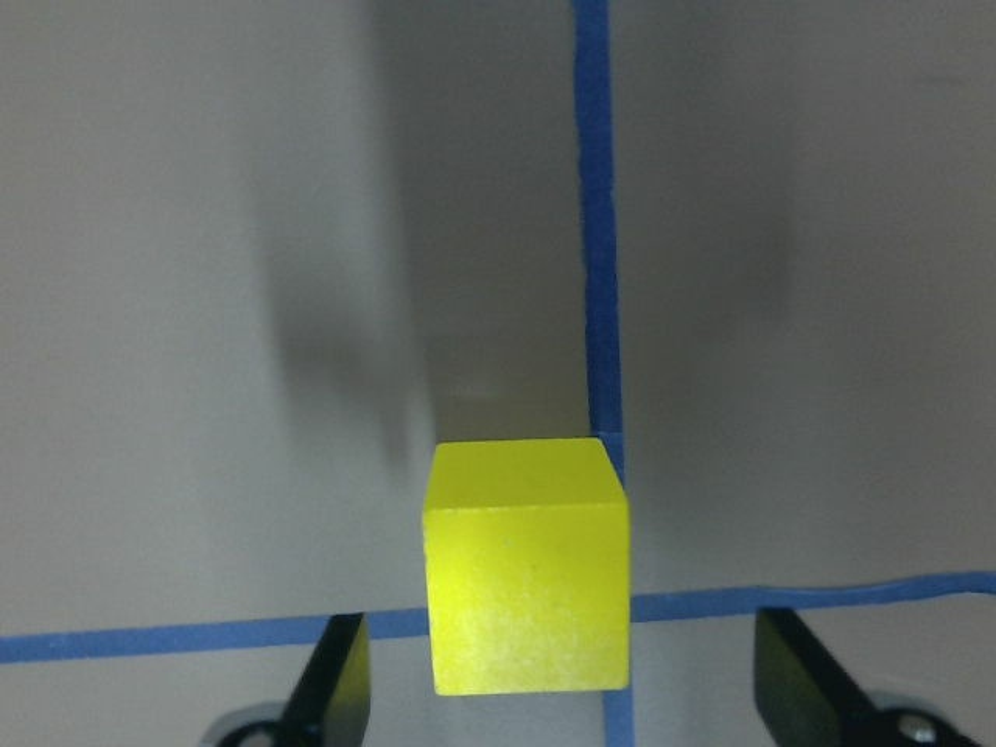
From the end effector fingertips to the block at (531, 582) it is 2 centimetres.
